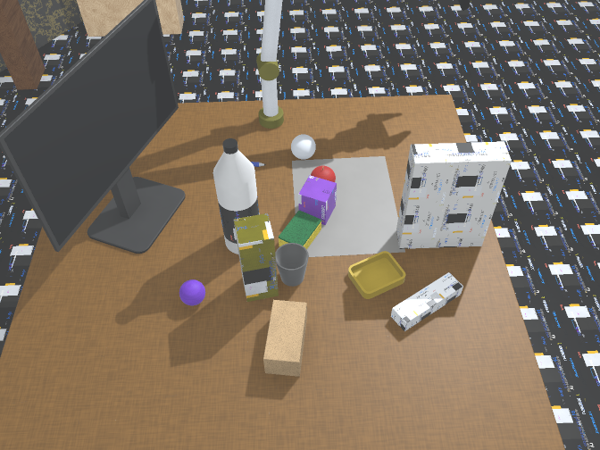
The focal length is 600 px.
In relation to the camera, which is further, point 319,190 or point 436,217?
point 319,190

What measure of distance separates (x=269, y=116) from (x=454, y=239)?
636 mm

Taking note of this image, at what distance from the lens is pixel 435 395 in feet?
3.87

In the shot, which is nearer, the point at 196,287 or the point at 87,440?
the point at 87,440

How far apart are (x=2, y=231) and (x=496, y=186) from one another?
6.870 ft

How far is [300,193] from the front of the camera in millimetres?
1426

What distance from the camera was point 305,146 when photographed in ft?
5.16

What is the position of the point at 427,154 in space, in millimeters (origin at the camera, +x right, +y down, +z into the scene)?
(261, -144, 1219)

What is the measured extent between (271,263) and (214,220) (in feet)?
0.99

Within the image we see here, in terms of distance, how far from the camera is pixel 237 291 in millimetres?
1347

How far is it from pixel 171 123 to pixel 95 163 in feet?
1.61

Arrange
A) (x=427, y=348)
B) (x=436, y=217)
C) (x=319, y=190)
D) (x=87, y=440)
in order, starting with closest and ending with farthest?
(x=87, y=440) → (x=427, y=348) → (x=436, y=217) → (x=319, y=190)

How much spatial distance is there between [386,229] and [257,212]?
328 mm

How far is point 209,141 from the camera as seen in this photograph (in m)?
1.68

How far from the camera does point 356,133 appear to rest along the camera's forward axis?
1.69m

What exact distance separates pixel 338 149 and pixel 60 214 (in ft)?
2.49

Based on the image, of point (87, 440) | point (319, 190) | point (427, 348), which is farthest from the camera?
point (319, 190)

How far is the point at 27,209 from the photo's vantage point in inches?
102.43

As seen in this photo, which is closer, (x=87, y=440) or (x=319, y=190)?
(x=87, y=440)

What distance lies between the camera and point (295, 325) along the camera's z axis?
121.7cm

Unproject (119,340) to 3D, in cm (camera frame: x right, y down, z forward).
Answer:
(-38.4, 24.5, 127.1)

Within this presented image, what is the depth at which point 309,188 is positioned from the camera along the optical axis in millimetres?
1435

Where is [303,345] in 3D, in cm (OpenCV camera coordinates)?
(0.7, 24.9, 123.6)
